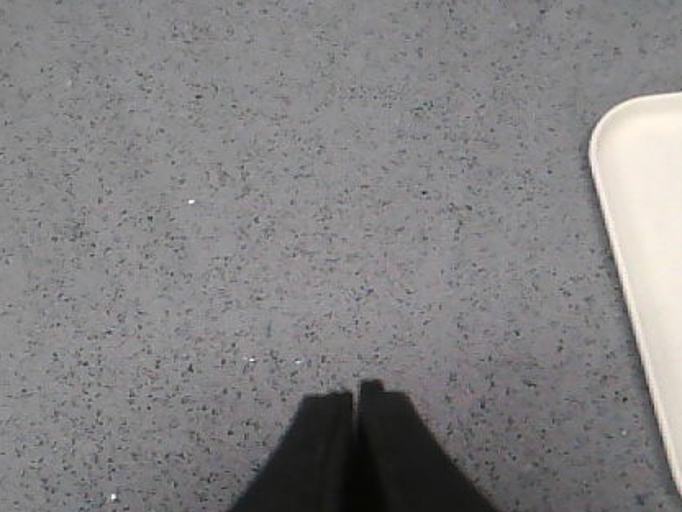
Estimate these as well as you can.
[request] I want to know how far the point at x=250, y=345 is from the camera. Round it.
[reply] It's 0.39 metres away.
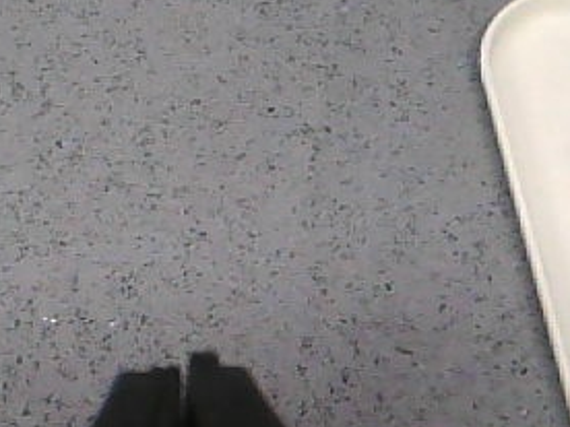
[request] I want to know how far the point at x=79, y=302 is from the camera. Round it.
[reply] It's 0.38 metres away.
